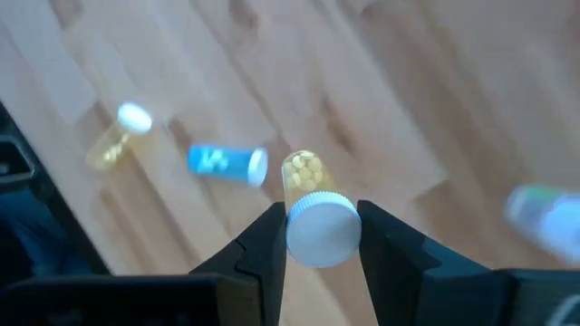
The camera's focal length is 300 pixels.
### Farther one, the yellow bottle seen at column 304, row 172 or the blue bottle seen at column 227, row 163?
blue bottle

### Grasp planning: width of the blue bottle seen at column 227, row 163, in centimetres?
2.7

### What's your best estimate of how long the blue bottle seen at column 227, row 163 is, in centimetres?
7.0

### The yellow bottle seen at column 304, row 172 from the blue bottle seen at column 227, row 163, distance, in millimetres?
103

